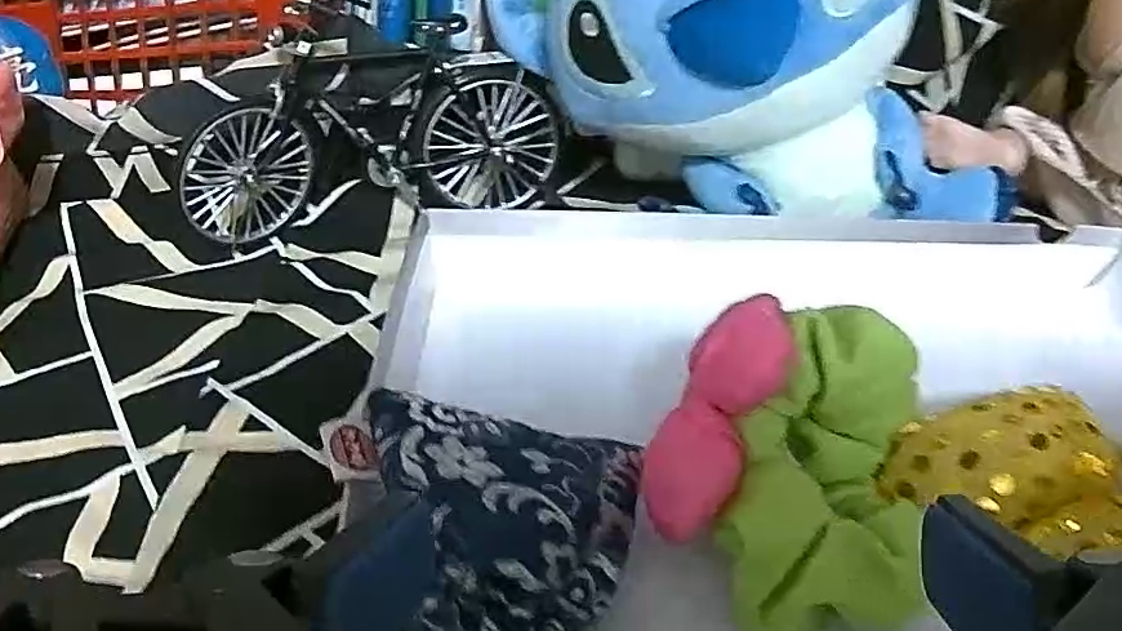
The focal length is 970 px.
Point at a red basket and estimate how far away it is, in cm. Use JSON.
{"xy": [134, 7], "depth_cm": 37.9}
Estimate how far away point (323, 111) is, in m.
0.392
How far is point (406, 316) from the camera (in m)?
0.310
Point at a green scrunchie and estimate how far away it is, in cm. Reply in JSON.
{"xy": [807, 530], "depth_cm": 23.6}
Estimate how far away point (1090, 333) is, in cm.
37.6
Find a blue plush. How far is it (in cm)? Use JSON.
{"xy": [722, 18], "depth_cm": 32.4}
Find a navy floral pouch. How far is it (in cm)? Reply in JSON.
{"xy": [529, 507], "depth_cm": 22.9}
